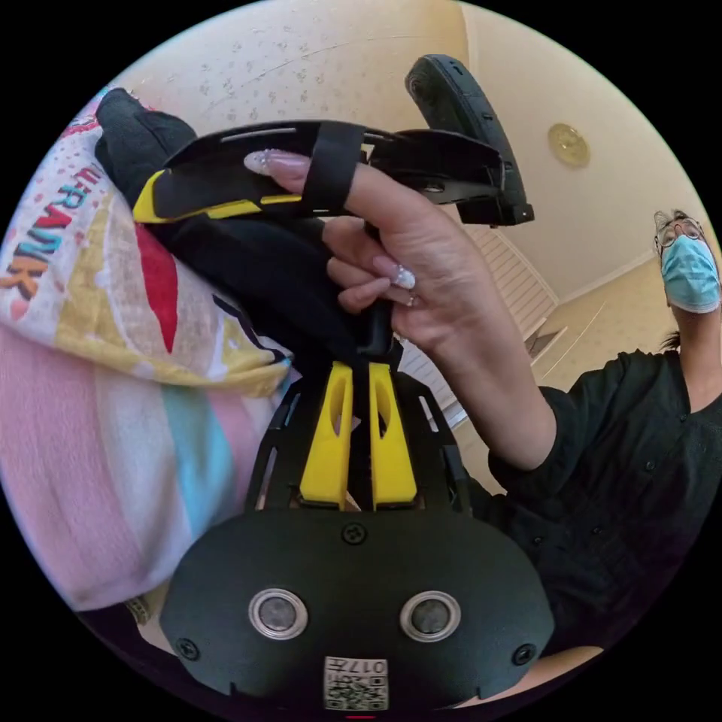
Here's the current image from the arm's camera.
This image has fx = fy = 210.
Q1. Depth estimate for the spot at <432, 376>, please.
(1) 2.16 metres
(2) 1.54 metres
A1. (1)

